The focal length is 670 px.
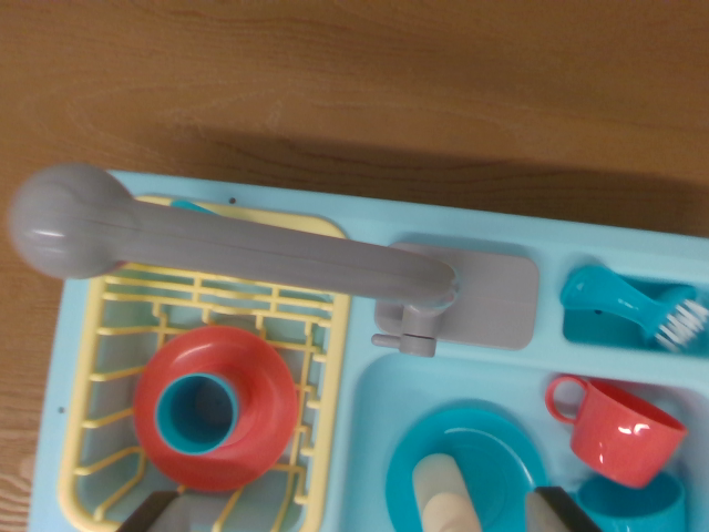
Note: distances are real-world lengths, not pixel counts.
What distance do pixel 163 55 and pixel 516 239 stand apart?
0.288 m

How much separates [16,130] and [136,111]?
87 millimetres

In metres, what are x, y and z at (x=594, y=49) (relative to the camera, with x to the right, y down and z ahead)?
(0.164, -0.156, 0.475)

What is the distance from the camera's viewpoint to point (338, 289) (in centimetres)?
21.0

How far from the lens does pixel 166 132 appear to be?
0.483 metres

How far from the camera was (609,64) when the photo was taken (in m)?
0.475

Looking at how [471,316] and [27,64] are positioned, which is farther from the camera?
[27,64]

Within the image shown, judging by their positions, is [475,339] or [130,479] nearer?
[475,339]

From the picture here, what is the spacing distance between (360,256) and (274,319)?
8.98 inches

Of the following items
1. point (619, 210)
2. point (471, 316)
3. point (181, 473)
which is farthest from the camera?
point (619, 210)

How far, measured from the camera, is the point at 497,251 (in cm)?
36.9

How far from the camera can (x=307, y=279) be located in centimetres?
20.3

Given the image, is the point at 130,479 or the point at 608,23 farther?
the point at 608,23

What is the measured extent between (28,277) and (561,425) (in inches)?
14.71

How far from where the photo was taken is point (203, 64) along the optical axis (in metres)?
0.484

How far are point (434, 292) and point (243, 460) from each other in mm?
232

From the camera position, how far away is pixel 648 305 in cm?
37.4

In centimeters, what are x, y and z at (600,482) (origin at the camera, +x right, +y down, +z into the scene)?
(14.4, 12.5, 40.7)

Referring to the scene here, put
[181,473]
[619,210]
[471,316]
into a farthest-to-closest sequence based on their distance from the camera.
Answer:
[619,210]
[181,473]
[471,316]

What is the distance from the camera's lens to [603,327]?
0.404m

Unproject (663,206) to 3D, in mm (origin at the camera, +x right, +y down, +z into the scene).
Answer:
(209, -46, 470)

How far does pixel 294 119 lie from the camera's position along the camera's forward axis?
0.479m

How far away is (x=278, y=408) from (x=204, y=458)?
5.5 centimetres
